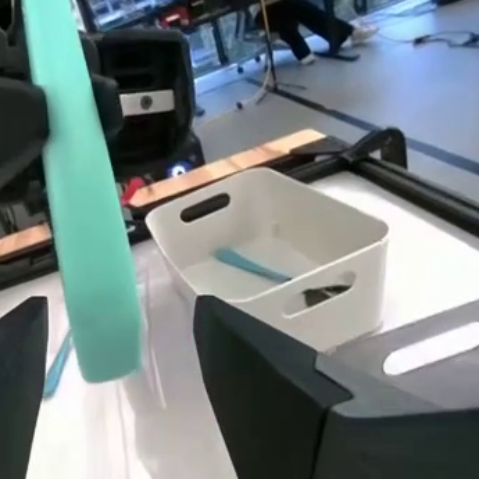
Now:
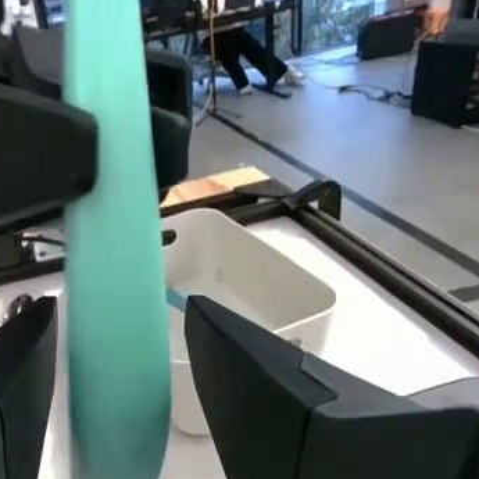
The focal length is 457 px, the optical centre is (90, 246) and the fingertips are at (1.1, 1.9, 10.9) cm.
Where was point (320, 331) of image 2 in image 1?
[376, 261]
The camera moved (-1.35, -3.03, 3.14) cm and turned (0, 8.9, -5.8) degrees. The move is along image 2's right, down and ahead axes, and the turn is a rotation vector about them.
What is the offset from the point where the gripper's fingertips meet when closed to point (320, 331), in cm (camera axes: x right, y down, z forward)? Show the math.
In image 1: (376, 261)
Lens distortion: small
With the camera's turn undone = (376, 261) rotated by (0, -8.9, 5.8) degrees = (283, 283)
Shift in y = 283 - 331 = -48 px
Pixels from centre = 283 - 246 = 37 px
Depth = (focal length * move down - pixels from centre * move ahead) / shift = (457 * (-3.03) - 37 * 3.14) / (-48) = (-1384.71 - 116.18) / (-48) = -1500.89 / (-48) = 31.3 cm
Right of the camera = (x - centre x) * depth / focal length = (320 - 90) * 31.3 / 457 = 15.8 cm
Down from the camera = (y - centre y) * depth / focal length = (331 - 246) * 31.3 / 457 = 5.8 cm
Offset = (right, down, depth) - fingertips = (15.8, 5.8, 31.3) - (1.1, 1.9, 10.9) = (14.7, 3.9, 20.4) cm
Between the fingers? no
